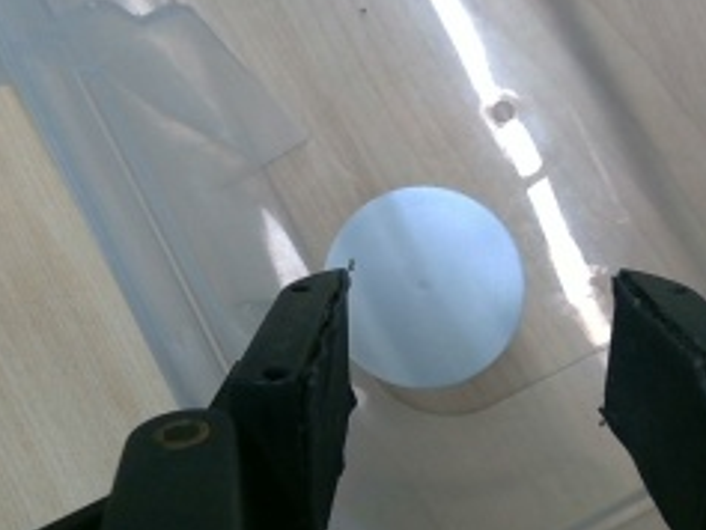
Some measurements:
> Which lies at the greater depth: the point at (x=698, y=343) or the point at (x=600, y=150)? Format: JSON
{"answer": "point at (x=600, y=150)"}
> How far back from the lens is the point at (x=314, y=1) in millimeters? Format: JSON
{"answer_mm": 187}
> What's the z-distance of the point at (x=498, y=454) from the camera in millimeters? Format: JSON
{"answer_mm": 179}
